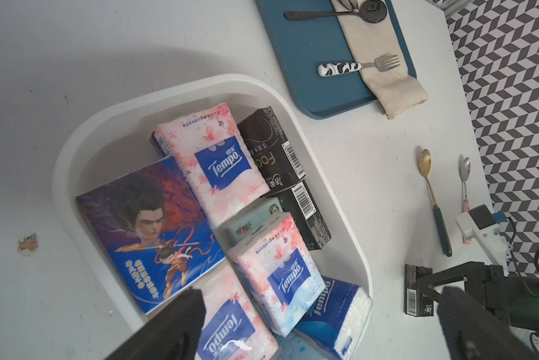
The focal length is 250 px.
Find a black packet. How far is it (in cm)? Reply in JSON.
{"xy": [272, 152], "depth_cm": 20.2}
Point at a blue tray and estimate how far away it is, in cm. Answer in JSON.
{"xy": [309, 42], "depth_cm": 34.1}
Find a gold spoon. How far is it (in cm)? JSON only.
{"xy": [426, 160], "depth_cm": 44.6}
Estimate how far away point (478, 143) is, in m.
0.683
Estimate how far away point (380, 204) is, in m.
0.371
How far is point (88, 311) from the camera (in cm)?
17.0
